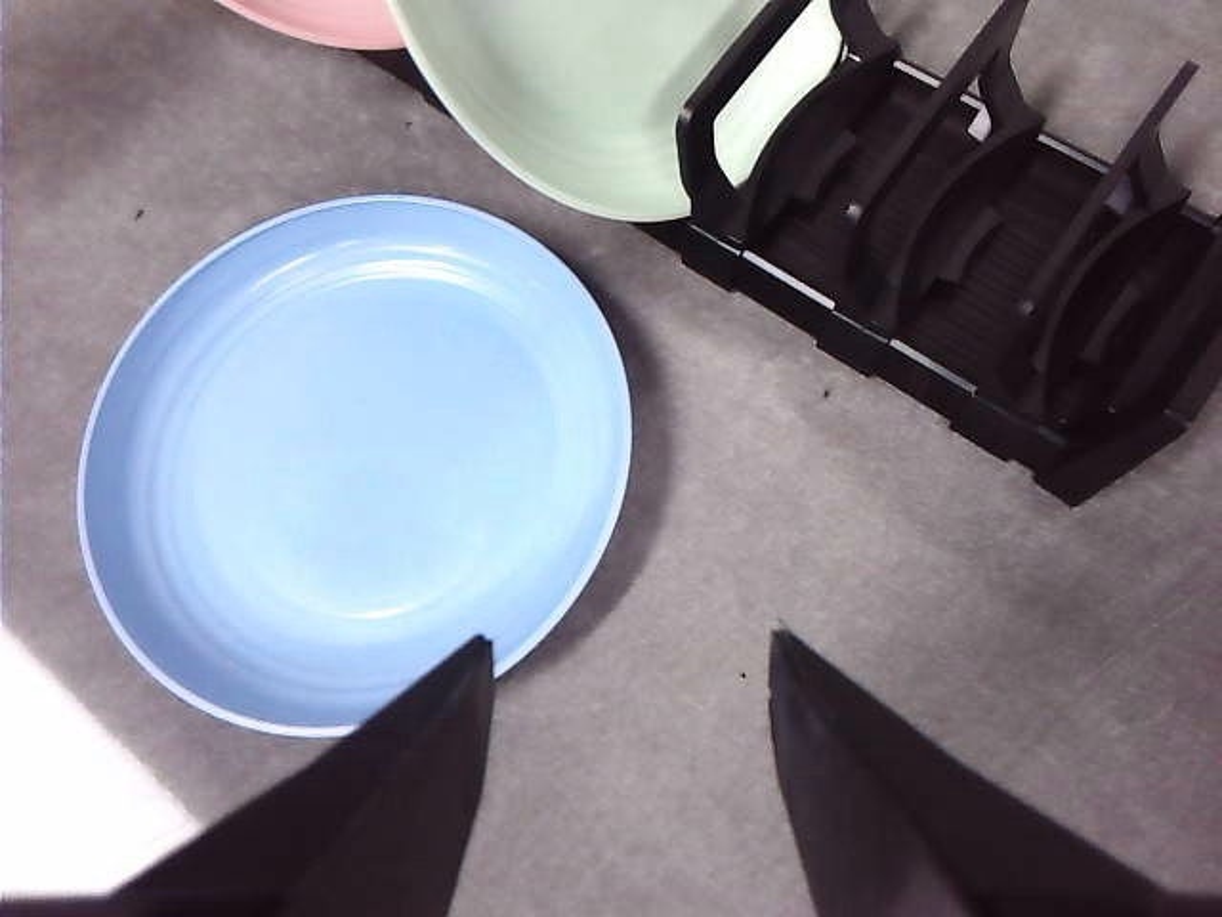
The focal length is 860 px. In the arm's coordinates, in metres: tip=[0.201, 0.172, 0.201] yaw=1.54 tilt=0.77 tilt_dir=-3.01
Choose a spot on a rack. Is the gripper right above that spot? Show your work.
Rack: at (993, 287)
Where the gripper would land: (704, 743)
Gap right in the picture ≈ 0.111 m
Gap up in the picture ≈ 0.159 m
Picture right, in the arm's axes = (cos(yaw), sin(yaw)) = (cos(1.54), sin(1.54)) = (0.031, 1.000)
Picture up, in the arm's axes = (-sin(yaw), cos(yaw)) = (-1.000, 0.031)
Move = gap right × picture right + gap up × picture up = 0.111 × (0.031, 1.000) + 0.159 × (-1.000, 0.031) = (-0.156, 0.116) m
Target = tip + move = (0.201, 0.172) + (-0.156, 0.116) = (0.045, 0.288) m
Distance to move = √((-0.156)² + 0.116²) = 0.194 m
Lined up (within 0.02 m)? 0.194 ≥ 0.02, so no
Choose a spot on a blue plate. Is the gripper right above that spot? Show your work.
Blue plate: at (354, 447)
Where the gripper would land: (704, 743)
Gap right in the picture ≈ -0.127 m
Gap up in the picture ≈ 0.105 m
Picture right, in the arm's axes = (cos(yaw), sin(yaw)) = (cos(1.54), sin(1.54)) = (0.031, 1.000)
Picture up, in the arm's axes = (-sin(yaw), cos(yaw)) = (-1.000, 0.031)
Move = gap right × picture right + gap up × picture up = -0.127 × (0.031, 1.000) + 0.105 × (-1.000, 0.031) = (-0.109, -0.124) m
Target = tip + move = (0.201, 0.172) + (-0.109, -0.124) = (0.092, 0.048) m
Distance to move = √((-0.109)² + (-0.124)²) = 0.165 m
Lined up (within 0.02 m)? 0.165 ≥ 0.02, so no
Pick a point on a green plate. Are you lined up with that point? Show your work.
Green plate: at (590, 96)
Where the gripper would land: (704, 743)
Gap right in the picture ≈ -0.031 m
Gap up in the picture ≈ 0.216 m
Picture right, in the arm's axes = (cos(yaw), sin(yaw)) = (cos(1.54), sin(1.54)) = (0.031, 1.000)
Picture up, in the arm's axes = (-sin(yaw), cos(yaw)) = (-1.000, 0.031)
Move = gap right × picture right + gap up × picture up = -0.031 × (0.031, 1.000) + 0.216 × (-1.000, 0.031) = (-0.217, -0.024) m
Target = tip + move = (0.201, 0.172) + (-0.217, -0.024) = (-0.016, 0.148) m
Distance to move = √((-0.217)² + (-0.024)²) = 0.218 m
Lined up (within 0.02 m)? 0.218 ≥ 0.02, so no
